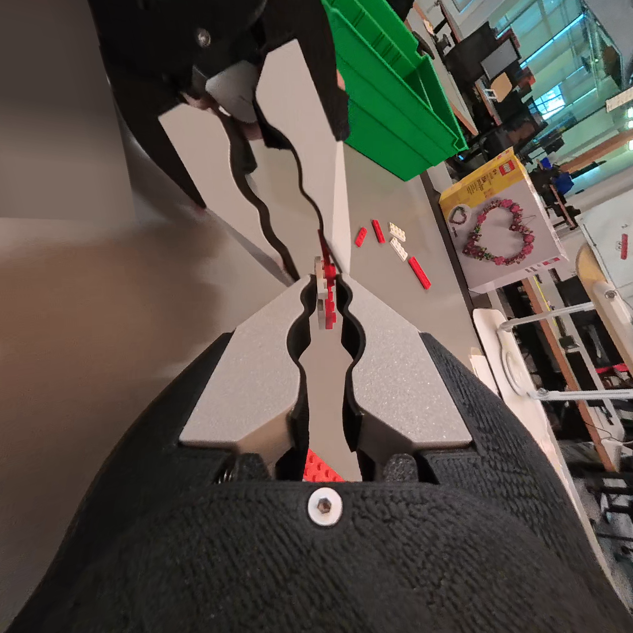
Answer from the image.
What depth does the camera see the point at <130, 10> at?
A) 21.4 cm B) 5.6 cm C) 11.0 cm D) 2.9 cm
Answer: C)
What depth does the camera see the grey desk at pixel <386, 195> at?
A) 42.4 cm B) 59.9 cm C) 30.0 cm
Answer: A)
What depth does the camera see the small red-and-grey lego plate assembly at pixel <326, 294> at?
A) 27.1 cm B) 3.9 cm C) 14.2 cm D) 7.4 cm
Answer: C)
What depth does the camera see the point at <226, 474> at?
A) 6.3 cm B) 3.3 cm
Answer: A)
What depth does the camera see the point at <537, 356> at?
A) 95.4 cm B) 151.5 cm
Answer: B)
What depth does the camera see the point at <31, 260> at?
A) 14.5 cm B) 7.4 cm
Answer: A)
